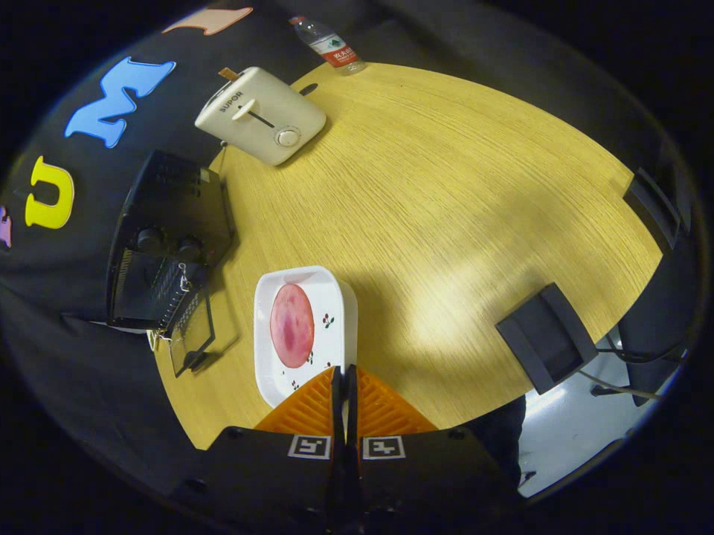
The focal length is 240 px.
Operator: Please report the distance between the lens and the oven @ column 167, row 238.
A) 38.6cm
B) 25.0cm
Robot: B
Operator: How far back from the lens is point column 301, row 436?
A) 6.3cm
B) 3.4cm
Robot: A
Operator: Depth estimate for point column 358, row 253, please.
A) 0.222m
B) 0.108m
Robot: A
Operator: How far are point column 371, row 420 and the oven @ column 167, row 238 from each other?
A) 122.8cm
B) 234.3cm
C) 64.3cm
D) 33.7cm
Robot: D
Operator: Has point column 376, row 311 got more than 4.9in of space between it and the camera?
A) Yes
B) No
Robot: A
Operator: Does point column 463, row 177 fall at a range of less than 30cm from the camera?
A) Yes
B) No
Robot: A
